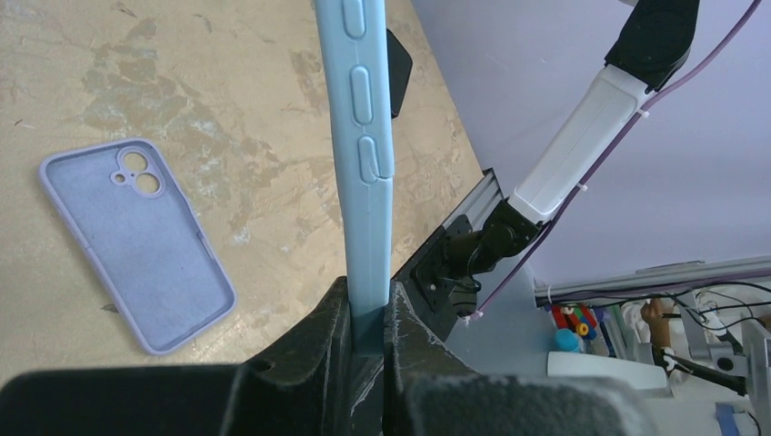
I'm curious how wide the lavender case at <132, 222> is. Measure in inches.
Somewhere near 3.0 in.
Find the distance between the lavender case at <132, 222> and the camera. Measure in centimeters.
The camera is 27.7 cm from the lavender case at <132, 222>.
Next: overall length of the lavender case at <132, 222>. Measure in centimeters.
around 15.2 cm
